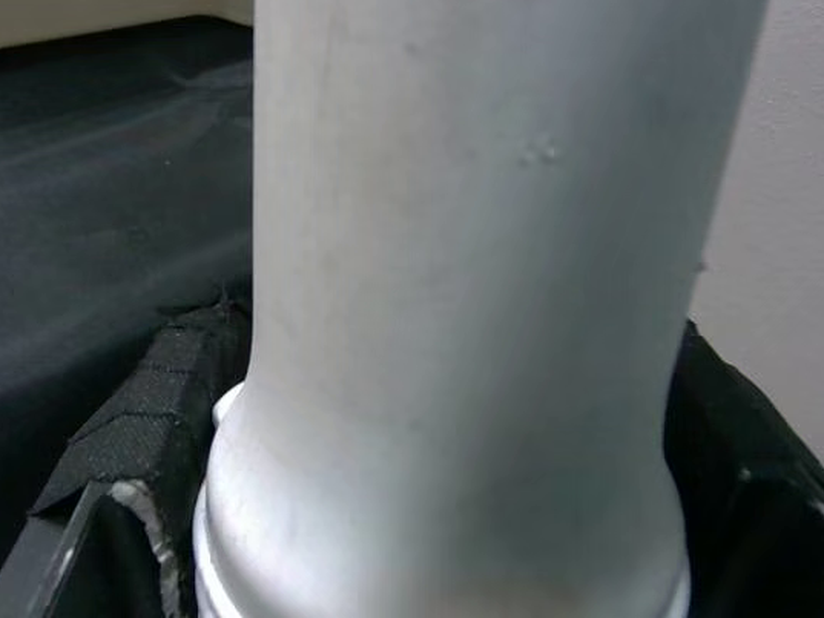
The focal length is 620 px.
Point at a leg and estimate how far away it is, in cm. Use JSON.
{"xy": [481, 267], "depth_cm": 5.0}
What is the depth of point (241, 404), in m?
0.066
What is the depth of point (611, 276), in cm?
5.0
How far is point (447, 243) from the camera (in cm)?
5.0
